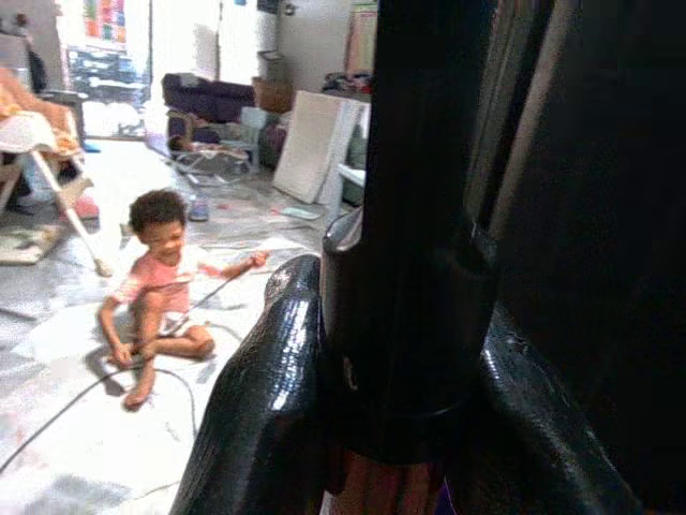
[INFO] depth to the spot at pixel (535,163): 0.823 meters.
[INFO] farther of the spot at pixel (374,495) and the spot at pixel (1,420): The spot at pixel (1,420).
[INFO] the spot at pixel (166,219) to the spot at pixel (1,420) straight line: 0.667 meters.
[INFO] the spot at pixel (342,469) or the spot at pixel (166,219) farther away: The spot at pixel (166,219).
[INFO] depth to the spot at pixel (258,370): 0.061 meters.
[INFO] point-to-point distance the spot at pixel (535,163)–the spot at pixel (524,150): 0.035 meters.
